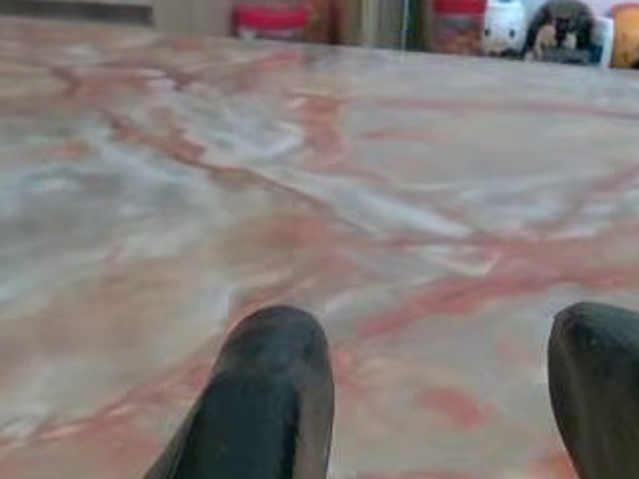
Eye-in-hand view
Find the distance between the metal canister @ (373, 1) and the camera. 110.2 cm
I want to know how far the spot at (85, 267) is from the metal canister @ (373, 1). 82.4 cm
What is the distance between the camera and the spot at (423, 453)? 26.3 cm
